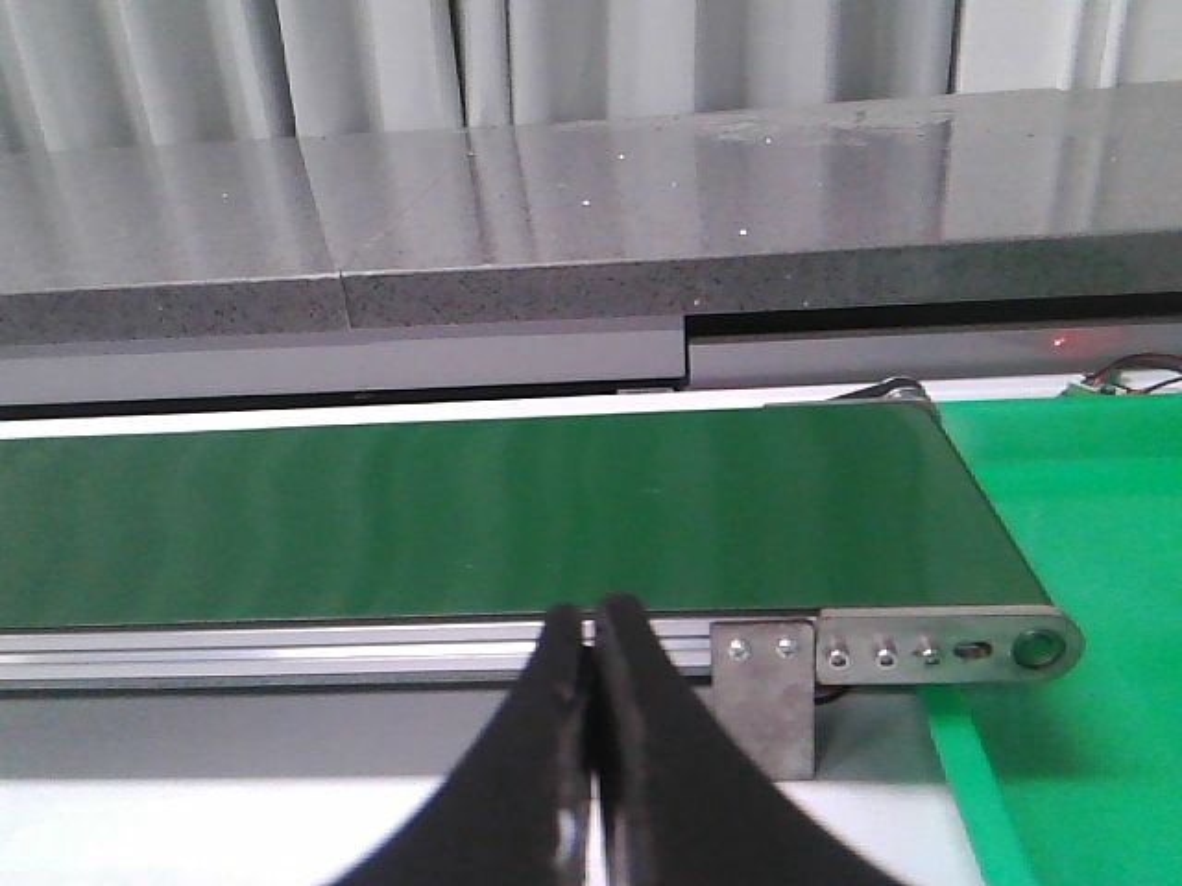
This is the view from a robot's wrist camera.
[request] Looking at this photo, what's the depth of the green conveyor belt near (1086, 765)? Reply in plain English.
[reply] Depth: 31.5 cm.
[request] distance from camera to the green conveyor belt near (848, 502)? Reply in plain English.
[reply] Maybe 35.2 cm.
